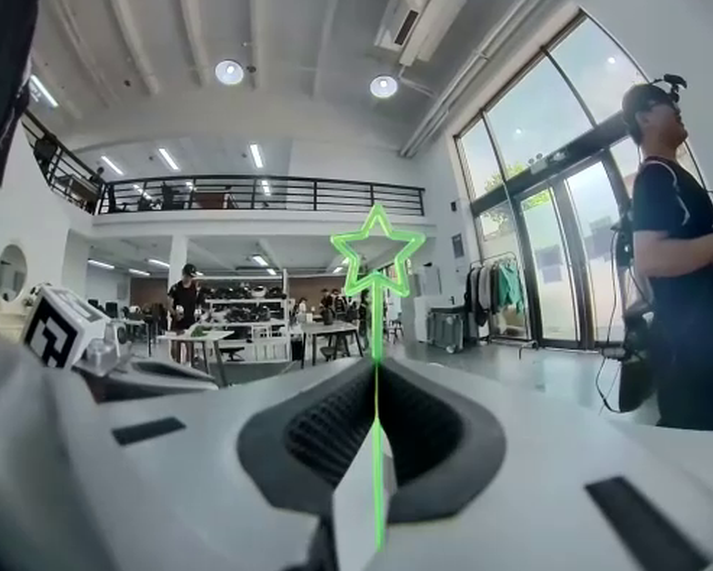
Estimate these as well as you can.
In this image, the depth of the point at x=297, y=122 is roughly 453 cm.
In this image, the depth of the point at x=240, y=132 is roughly 429 cm.
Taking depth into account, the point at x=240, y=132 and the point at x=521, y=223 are 645 cm apart.
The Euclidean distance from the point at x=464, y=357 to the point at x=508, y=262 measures 168 cm.
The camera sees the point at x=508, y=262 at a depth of 289 cm.
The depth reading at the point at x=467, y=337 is 397 cm.
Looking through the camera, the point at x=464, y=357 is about 329 cm away.
